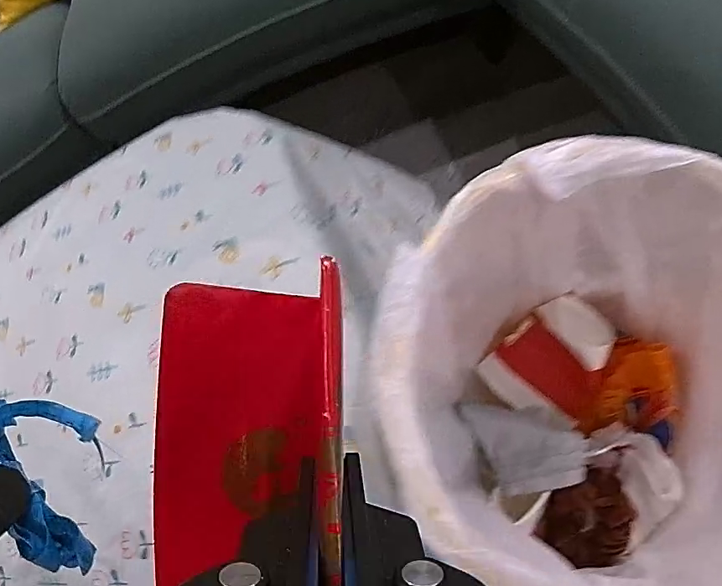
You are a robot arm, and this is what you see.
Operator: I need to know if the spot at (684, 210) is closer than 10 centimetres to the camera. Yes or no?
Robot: No.
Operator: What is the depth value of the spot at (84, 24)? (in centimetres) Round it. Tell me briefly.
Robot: The depth of the spot at (84, 24) is 66 centimetres.
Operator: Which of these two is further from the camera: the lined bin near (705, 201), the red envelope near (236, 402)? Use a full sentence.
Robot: Comparing the red envelope near (236, 402) and the lined bin near (705, 201), the more distant object is the lined bin.
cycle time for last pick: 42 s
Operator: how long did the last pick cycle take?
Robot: The last pick cycle took 42 s.
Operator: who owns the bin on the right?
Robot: Can't tell who owns it from the photo.
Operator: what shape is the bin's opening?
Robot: It's round.
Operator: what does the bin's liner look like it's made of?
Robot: thin plastic, like a bag
